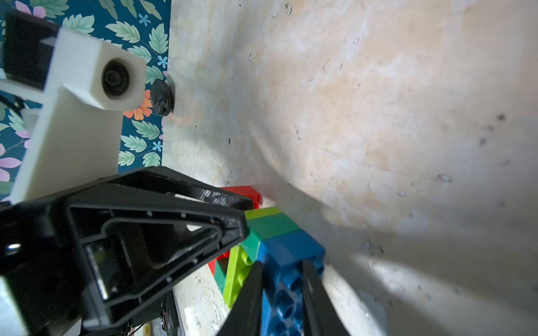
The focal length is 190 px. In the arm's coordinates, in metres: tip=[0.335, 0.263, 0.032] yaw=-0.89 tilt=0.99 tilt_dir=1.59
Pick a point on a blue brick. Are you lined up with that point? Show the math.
Blue brick: at (290, 247)
Going straight down, the gripper lands at: (278, 271)
Error right in the picture ≈ 0.004 m
Error up in the picture ≈ 0.011 m
Picture right, in the arm's axes = (cos(yaw), sin(yaw)) = (cos(-0.89), sin(-0.89)) = (0.629, -0.777)
Picture up, in the arm's axes = (-sin(yaw), cos(yaw)) = (0.777, 0.629)
Move = error right × picture right + error up × picture up = 0.004 × (0.629, -0.777) + 0.011 × (0.777, 0.629) = (0.011, 0.004) m
Goal = tip + move = (0.335, 0.263) + (0.011, 0.004) = (0.346, 0.267) m
Length of the move = √(0.011² + 0.004²) = 0.012 m
Lined up (within 0.02 m)? 0.012 < 0.02, so yes
